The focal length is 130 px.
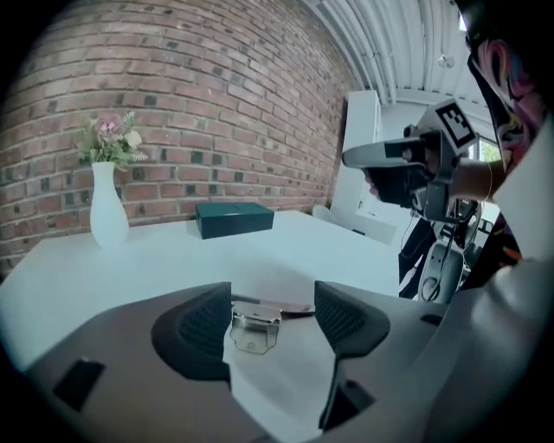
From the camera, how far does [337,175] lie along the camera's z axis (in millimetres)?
1319

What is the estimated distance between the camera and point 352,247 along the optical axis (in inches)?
17.50

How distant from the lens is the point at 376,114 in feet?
2.72

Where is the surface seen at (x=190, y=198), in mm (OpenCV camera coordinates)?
(-327, -83, 445)

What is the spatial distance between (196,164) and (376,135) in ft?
5.06

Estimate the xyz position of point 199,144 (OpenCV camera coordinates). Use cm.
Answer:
(-27.8, -27.9, 39.9)

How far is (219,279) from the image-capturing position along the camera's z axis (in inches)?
9.00

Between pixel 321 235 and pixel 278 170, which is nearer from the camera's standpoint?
pixel 321 235

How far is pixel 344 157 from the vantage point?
167 millimetres

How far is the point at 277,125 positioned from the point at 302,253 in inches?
25.28

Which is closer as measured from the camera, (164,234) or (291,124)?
(164,234)

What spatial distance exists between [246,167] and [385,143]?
549mm

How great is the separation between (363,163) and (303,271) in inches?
9.74

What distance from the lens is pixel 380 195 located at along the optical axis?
16.7 centimetres

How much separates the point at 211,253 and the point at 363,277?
38.9 centimetres

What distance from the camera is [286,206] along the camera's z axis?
2.853ft

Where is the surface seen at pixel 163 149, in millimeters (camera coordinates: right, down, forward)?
(-371, -235, 321)

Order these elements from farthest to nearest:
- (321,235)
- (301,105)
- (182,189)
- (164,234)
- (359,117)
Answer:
(359,117) > (301,105) > (321,235) > (182,189) > (164,234)

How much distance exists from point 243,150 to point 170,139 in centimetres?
29.4

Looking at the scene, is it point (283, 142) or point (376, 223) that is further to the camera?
point (376, 223)

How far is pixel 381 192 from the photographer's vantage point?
0.537 ft

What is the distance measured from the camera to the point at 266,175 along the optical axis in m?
0.67

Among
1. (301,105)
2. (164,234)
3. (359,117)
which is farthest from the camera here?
(359,117)
